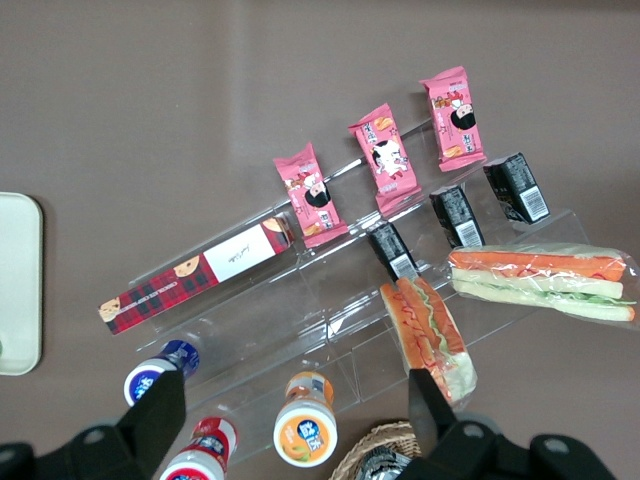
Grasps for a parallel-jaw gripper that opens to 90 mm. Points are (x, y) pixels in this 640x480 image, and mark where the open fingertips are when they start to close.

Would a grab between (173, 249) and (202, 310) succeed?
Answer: Yes

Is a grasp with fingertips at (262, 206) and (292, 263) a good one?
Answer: No

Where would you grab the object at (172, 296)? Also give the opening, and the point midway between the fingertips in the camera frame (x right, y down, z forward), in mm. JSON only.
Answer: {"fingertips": [[189, 251], [212, 295]], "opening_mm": 61, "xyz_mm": [-152, 41, 474]}

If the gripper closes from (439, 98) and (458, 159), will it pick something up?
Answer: No

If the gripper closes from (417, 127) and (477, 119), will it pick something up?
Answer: Yes

